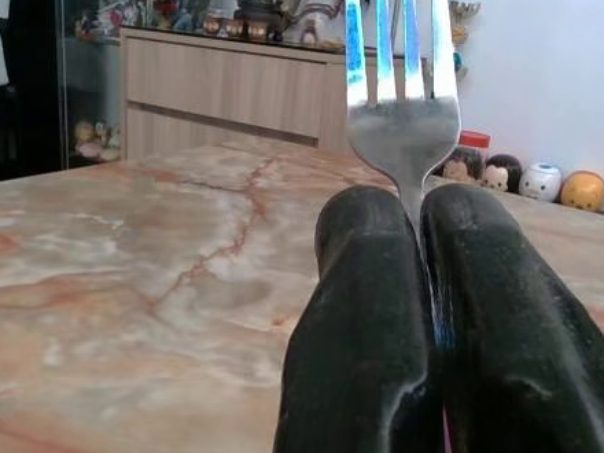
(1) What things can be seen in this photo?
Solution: A fork, two black gripper fingers, a table, a wooden cabinet, some ornaments and a few round containers with faces are in view.
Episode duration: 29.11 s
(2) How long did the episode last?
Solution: 29.11 seconds
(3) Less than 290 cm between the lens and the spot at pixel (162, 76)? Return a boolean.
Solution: true
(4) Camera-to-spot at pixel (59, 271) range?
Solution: 45.5 cm
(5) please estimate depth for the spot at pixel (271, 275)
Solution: 48.5 cm
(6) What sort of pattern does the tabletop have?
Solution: A marbled pattern with reddish veins
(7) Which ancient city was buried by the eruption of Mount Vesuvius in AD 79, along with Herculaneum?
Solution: The Roman city of Pompeii was buried by that eruption.
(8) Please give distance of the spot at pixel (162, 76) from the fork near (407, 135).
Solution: 128.3 cm
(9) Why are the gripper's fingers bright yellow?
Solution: They aren't yellow; the gripper's fingers are black.
